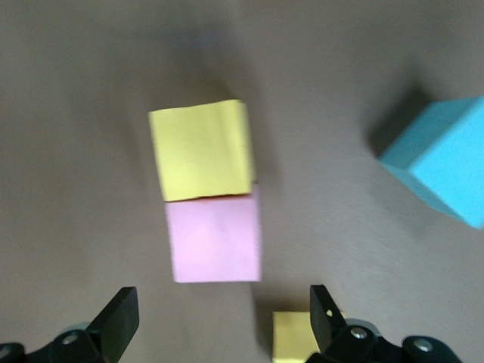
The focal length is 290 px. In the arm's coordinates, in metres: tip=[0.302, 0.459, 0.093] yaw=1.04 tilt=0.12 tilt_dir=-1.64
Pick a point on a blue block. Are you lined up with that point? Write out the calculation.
Blue block: pixel (435, 158)
Going straight down, the gripper lands at: (233, 260)
Offset right in the image ≈ 0.127 m
Offset up in the image ≈ 0.070 m
Image right, in the arm's axes = (cos(yaw), sin(yaw)) = (cos(1.04), sin(1.04)) = (0.506, 0.862)
Image up, in the arm's axes = (-sin(yaw), cos(yaw)) = (-0.862, 0.506)
Move = offset right × image right + offset up × image up = 0.127 × (0.506, 0.862) + 0.070 × (-0.862, 0.506) = (0.004, 0.145) m
Target = tip + move = (0.302, 0.459) + (0.004, 0.145) = (0.306, 0.604) m
Distance to move = √(0.004² + 0.145²) = 0.145 m
Lined up (within 0.02 m)? 0.145 ≥ 0.02, so no
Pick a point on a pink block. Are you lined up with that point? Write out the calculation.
Pink block: pixel (214, 231)
Going straight down, the gripper lands at: (233, 260)
Offset right in the image ≈ -0.013 m
Offset up in the image ≈ 0.020 m
Image right, in the arm's axes = (cos(yaw), sin(yaw)) = (cos(1.04), sin(1.04)) = (0.506, 0.862)
Image up, in the arm's axes = (-sin(yaw), cos(yaw)) = (-0.862, 0.506)
Move = offset right × image right + offset up × image up = -0.013 × (0.506, 0.862) + 0.020 × (-0.862, 0.506) = (-0.024, -0.001) m
Target = tip + move = (0.302, 0.459) + (-0.024, -0.001) = (0.278, 0.458) m
Distance to move = √((-0.024)² + (-0.001)²) = 0.024 m
Lined up (within 0.02 m)? 0.024 ≥ 0.02, so no
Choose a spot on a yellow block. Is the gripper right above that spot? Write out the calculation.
Yellow block: pixel (202, 140)
Going straight down, the gripper lands at: (233, 260)
Offset right in the image ≈ -0.020 m
Offset up in the image ≈ 0.081 m
Image right, in the arm's axes = (cos(yaw), sin(yaw)) = (cos(1.04), sin(1.04)) = (0.506, 0.862)
Image up, in the arm's axes = (-sin(yaw), cos(yaw)) = (-0.862, 0.506)
Move = offset right × image right + offset up × image up = -0.020 × (0.506, 0.862) + 0.081 × (-0.862, 0.506) = (-0.080, 0.024) m
Target = tip + move = (0.302, 0.459) + (-0.080, 0.024) = (0.222, 0.483) m
Distance to move = √((-0.080)² + 0.024²) = 0.084 m
Lined up (within 0.02 m)? 0.084 ≥ 0.02, so no
